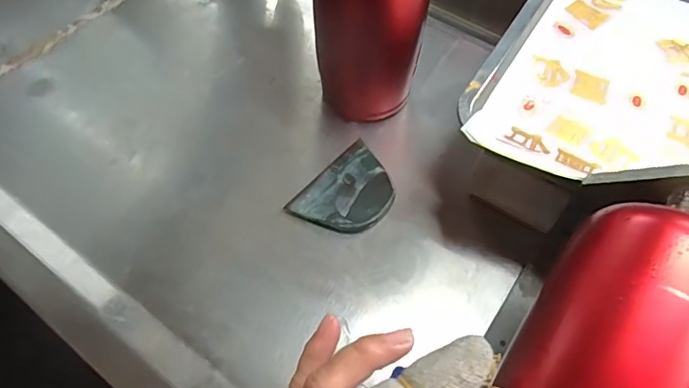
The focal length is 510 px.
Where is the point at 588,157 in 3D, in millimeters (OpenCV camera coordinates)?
(167, -25, 351)

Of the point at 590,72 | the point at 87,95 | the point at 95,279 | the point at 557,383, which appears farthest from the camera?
the point at 87,95

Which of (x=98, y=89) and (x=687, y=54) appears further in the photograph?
(x=98, y=89)

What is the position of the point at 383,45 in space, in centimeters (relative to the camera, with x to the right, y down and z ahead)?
(2.9, -10.9, 37.8)

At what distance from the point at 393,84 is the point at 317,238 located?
0.140 m

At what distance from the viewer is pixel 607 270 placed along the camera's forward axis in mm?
227

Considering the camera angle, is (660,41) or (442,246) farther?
(660,41)

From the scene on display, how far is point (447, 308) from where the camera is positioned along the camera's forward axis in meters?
0.340

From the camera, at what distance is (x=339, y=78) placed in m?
0.408

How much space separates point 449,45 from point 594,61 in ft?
0.457

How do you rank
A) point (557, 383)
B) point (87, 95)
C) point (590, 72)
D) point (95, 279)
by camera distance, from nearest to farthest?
point (557, 383) → point (95, 279) → point (590, 72) → point (87, 95)

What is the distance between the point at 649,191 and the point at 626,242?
5.1cm

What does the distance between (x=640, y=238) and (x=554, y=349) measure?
0.208 feet

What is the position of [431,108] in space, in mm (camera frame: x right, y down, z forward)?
(77, -77, 457)

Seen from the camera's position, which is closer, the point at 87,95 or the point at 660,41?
the point at 660,41

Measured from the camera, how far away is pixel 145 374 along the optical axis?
302 millimetres

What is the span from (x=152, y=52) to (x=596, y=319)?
0.492 meters

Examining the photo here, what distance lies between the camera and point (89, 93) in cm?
49.3

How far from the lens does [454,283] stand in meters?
0.352

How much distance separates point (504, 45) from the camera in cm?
38.8

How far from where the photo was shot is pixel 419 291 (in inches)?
13.70

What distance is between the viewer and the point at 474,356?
8.24 inches

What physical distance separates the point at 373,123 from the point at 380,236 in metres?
0.114
